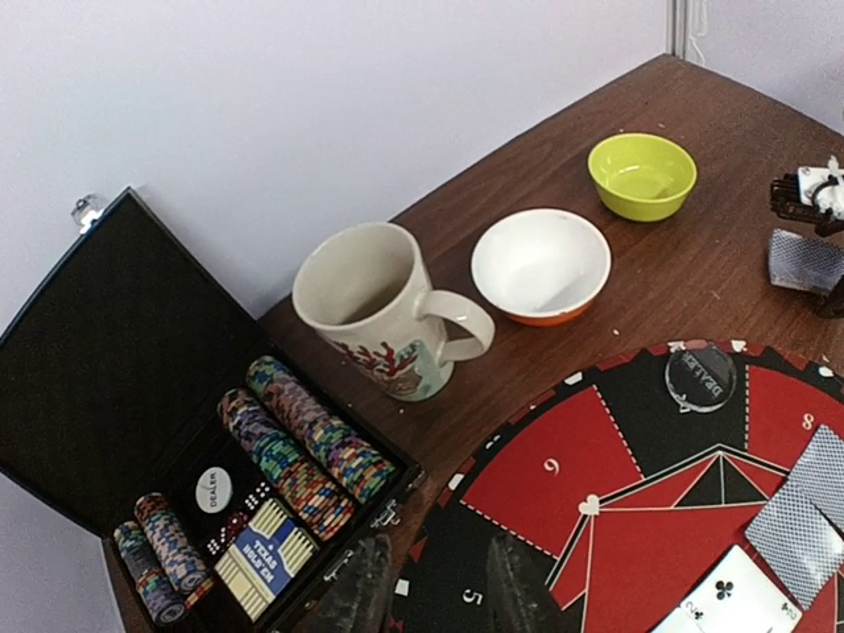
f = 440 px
Operator: remaining TCP advance to the open chip case at (297,455) in millimetres? Tell me briefly.
Robot: The open chip case at (297,455): 205 mm.
Operator: Which way, and how far, should the hand shift sideways to be centered on the open chip case at (297,455) in millimetres? Tell me briefly.
Robot: Maybe 118 mm to the left.
